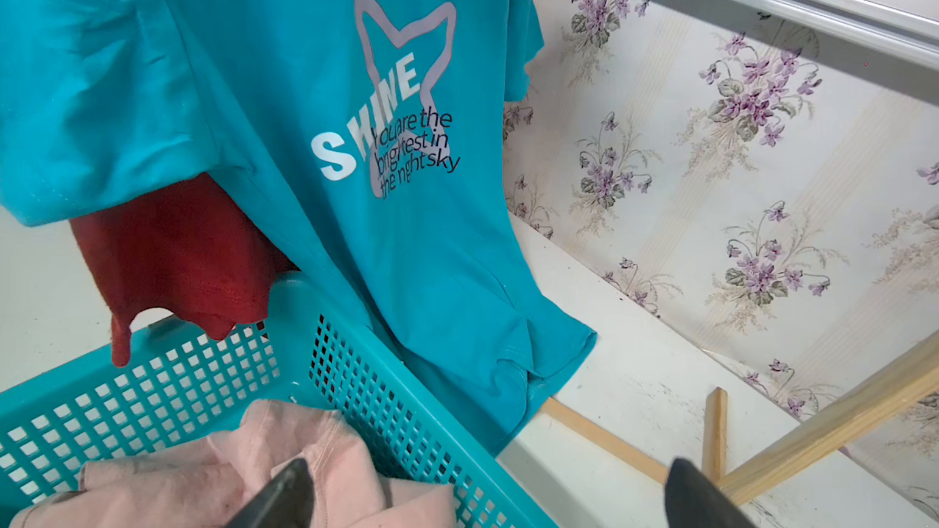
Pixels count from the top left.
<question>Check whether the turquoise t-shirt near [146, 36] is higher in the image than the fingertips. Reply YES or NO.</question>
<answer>YES.</answer>
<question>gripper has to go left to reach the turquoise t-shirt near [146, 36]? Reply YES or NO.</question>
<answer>YES.</answer>
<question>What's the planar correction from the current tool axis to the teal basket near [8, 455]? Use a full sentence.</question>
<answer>The alignment correction needed for the teal basket near [8, 455] in the gripper's frame is 11.8 inches left and 5.2 inches down.</answer>
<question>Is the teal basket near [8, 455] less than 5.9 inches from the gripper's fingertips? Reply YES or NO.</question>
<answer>NO.</answer>
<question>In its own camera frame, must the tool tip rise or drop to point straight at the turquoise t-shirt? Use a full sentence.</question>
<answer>In the gripper's camera frame, the direction toward the turquoise t-shirt is up.</answer>
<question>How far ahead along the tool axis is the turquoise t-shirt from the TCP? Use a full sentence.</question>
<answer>Along the tool axis, the turquoise t-shirt sits beyond the tool tip by 5.3 inches.</answer>
